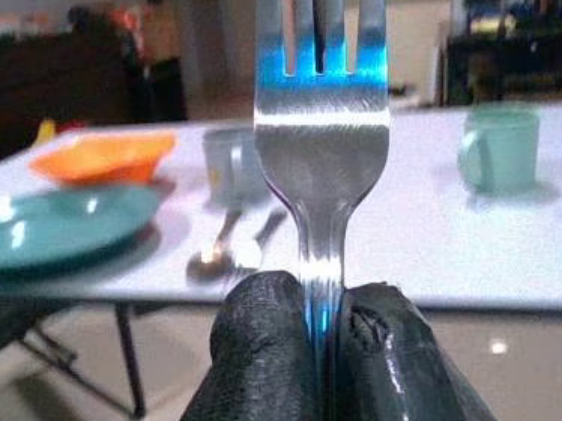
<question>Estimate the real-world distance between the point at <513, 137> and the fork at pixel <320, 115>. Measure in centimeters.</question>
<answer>56.6 centimeters</answer>
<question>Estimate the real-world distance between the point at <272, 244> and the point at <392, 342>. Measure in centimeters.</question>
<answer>51.1 centimeters</answer>
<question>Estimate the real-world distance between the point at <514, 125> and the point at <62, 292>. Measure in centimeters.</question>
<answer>46.9 centimeters</answer>
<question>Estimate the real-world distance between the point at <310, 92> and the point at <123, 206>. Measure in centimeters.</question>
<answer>58.3 centimeters</answer>
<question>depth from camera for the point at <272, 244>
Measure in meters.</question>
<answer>0.584 meters</answer>
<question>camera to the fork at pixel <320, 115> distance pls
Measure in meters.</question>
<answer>0.116 meters</answer>
